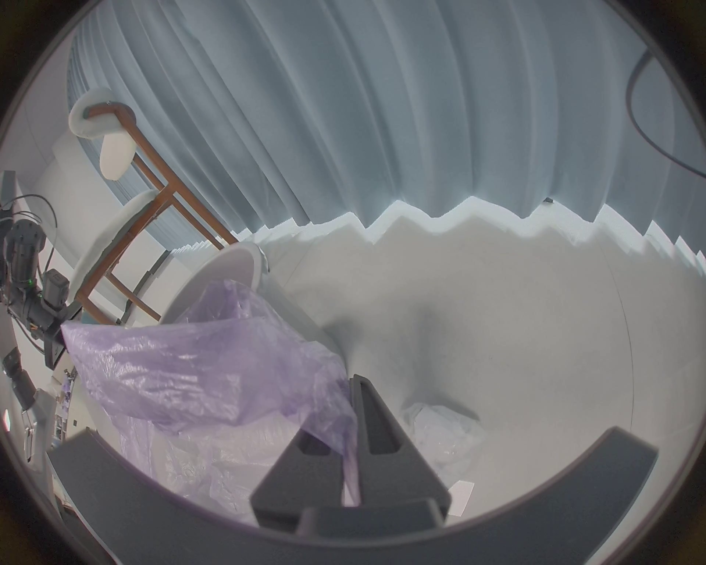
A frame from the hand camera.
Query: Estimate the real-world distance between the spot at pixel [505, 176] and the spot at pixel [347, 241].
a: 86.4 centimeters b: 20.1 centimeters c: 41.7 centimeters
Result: c
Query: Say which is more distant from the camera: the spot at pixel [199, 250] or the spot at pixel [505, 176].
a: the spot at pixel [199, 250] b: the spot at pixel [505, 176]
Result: a
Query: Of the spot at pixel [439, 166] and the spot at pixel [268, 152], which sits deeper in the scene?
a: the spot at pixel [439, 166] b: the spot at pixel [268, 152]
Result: b
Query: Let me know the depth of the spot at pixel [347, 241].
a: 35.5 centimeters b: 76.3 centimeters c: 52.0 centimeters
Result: c
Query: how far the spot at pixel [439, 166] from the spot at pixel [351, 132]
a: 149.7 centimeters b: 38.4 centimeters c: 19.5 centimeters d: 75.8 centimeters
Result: c
